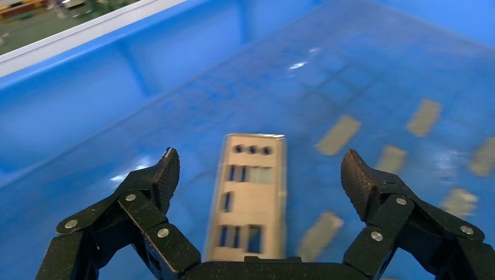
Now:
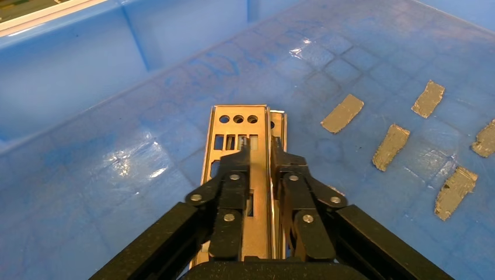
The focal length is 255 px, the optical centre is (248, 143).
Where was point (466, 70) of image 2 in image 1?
[461, 86]
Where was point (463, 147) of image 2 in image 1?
[460, 167]
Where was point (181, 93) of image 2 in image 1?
[179, 118]
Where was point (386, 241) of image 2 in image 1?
on the gripper
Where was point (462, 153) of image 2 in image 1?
[459, 173]
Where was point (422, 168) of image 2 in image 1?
[420, 191]
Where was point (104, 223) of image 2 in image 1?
hidden
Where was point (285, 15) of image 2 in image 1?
[280, 34]
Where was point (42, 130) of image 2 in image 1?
[42, 161]
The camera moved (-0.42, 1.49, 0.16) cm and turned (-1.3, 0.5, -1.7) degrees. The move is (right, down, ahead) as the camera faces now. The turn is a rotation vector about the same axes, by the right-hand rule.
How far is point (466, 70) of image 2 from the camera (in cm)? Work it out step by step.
In image 1: (461, 86)
Lens distortion: small
With the camera's turn undone = (461, 86) rotated by (1.3, -0.5, 1.7) degrees = (460, 87)
Parallax in y = 87 − 70 = 17 px
Pixels from centre = 87 − 143 = -56 px
Depth = (focal length × move down − pixels from centre × move ahead) ÷ parallax = (255 × 1.49 − (-56) × 0.16) ÷ 17 = (379.95 − (-8.96)) ÷ 17 = 388.91 ÷ 17 = 22.9 cm
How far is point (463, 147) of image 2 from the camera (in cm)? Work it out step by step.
In image 1: (460, 167)
Lens distortion: small
With the camera's turn undone = (460, 167) rotated by (1.3, -0.5, 1.7) degrees = (455, 167)
Parallax in y = 167 − 147 = 20 px
Pixels from centre = 167 − 143 = 24 px
Depth = (focal length × move down − pixels from centre × move ahead) ÷ parallax = (255 × 1.49 − 24 × 0.16) ÷ 20 = (379.95 − 3.84) ÷ 20 = 376.11 ÷ 20 = 18.8 cm
